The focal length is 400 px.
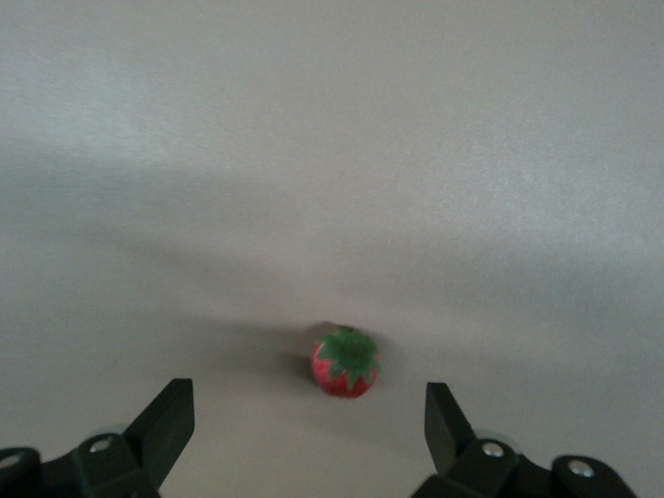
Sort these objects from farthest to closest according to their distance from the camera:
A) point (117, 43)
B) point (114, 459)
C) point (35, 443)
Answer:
point (35, 443) → point (117, 43) → point (114, 459)

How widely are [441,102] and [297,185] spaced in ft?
0.251

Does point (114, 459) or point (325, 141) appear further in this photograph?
point (325, 141)

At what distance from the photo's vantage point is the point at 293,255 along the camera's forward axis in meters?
0.193

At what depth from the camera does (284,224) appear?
7.52 inches

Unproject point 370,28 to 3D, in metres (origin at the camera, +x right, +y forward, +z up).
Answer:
(0.016, 0.179, 0.101)

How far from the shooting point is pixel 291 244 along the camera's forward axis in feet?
0.631

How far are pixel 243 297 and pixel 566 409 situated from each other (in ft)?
0.574

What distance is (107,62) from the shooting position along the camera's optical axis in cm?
18.0

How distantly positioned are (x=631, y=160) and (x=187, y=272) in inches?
8.60

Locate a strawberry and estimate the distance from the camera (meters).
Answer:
(346, 363), 0.177 meters

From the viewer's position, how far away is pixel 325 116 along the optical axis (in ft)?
0.605

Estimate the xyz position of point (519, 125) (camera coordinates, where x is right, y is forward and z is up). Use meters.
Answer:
(0.086, 0.186, 0.060)

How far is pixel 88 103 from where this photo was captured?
183 millimetres

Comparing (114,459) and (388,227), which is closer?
(114,459)

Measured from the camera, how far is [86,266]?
7.58 inches

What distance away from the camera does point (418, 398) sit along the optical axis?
20.4 centimetres

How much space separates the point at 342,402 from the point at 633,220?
16.8 centimetres
